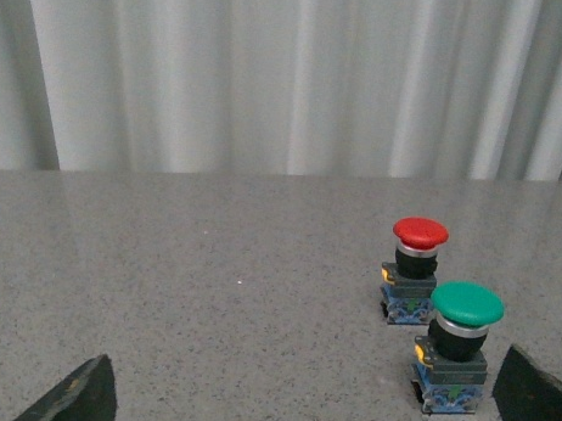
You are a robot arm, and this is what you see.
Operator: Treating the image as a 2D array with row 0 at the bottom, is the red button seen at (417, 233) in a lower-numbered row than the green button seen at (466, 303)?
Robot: No
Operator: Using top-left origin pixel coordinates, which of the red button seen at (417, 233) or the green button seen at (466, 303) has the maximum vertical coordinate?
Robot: The green button
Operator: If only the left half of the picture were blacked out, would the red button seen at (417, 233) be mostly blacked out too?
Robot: No
